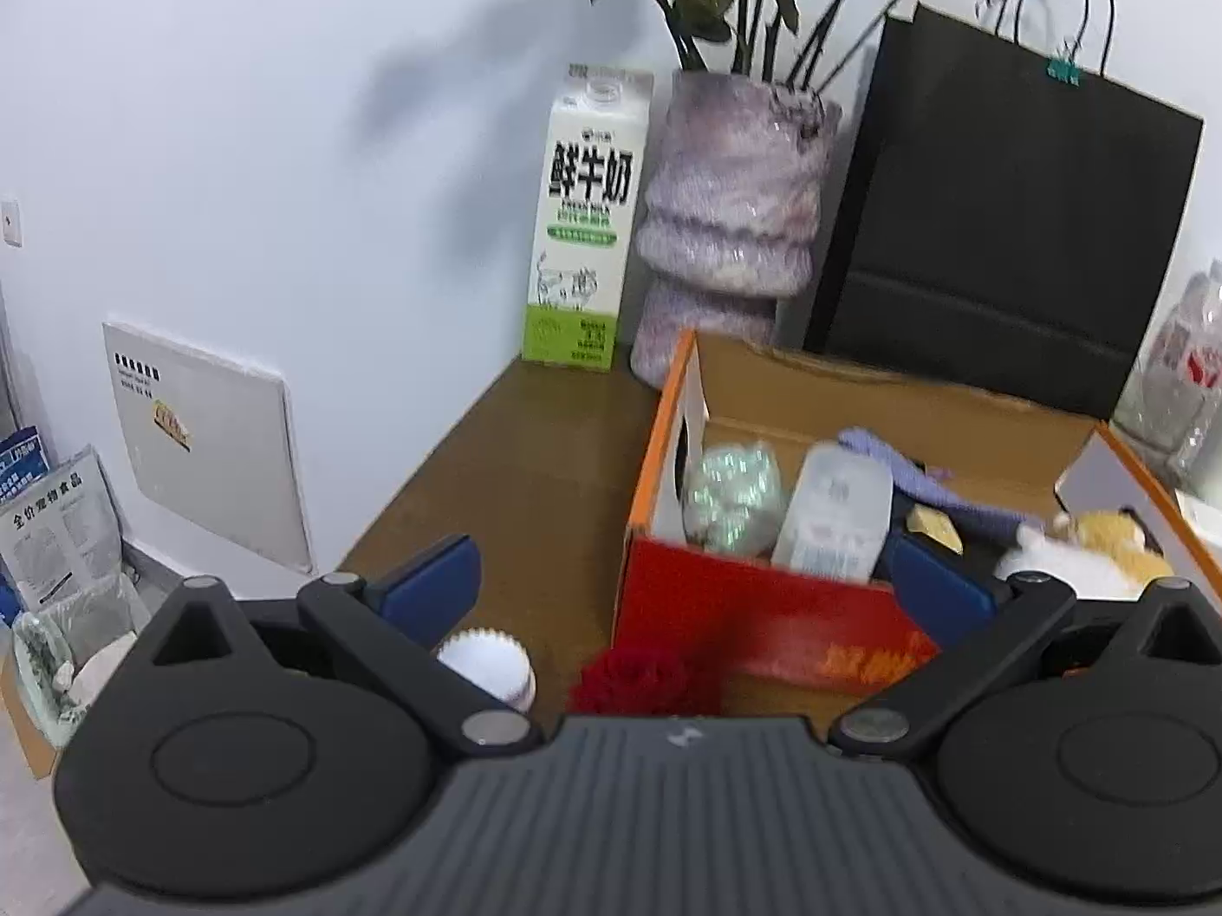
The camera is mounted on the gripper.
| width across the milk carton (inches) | 2.9 |
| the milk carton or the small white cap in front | small white cap |
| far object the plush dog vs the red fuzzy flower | plush dog |
